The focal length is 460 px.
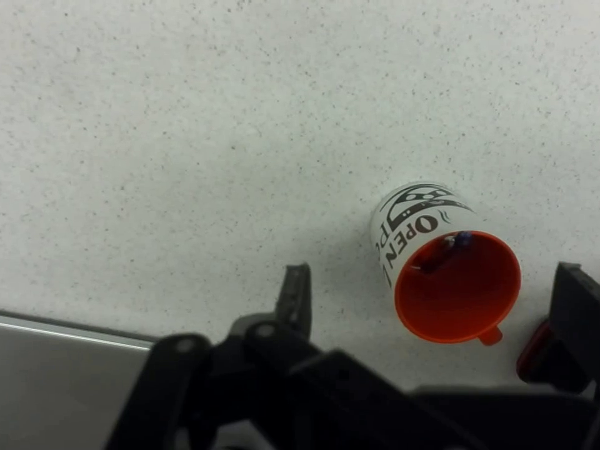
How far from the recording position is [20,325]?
1.274ft

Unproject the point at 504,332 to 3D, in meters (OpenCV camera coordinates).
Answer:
(0.194, 0.102, 0.419)

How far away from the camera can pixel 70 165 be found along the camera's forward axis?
35.0 centimetres

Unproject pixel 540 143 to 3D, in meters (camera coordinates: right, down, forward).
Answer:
(0.189, -0.064, 0.346)

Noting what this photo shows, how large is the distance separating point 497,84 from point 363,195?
12.9 centimetres

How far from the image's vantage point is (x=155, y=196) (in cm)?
36.0

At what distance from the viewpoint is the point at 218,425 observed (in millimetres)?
116

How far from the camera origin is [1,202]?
0.36 meters

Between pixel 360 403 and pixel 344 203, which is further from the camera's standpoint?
pixel 344 203

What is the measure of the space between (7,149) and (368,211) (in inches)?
10.45

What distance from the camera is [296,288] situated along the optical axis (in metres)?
0.14

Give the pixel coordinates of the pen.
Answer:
(439, 254)

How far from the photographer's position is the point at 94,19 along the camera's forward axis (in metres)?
0.31

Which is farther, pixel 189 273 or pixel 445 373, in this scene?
pixel 445 373

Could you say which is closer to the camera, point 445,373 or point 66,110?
point 66,110

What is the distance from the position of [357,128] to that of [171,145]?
0.14 m

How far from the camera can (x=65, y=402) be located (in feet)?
1.37

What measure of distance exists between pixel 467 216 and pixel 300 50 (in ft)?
0.53
